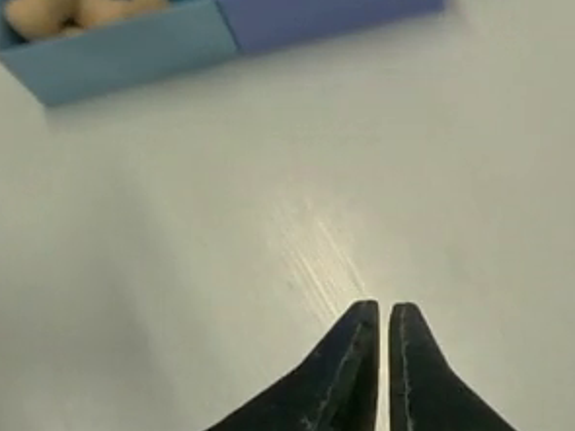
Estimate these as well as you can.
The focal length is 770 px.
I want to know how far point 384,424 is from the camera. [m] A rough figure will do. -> I'd say 0.47 meters.
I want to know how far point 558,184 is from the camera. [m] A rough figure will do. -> I'd say 0.52 meters.
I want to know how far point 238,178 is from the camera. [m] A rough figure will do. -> I'd say 0.58 meters.
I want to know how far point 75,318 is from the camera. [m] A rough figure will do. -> I'd say 0.57 meters.
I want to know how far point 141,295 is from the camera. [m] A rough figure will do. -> I'd say 0.56 meters.
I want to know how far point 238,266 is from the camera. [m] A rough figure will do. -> I'd say 0.55 meters.
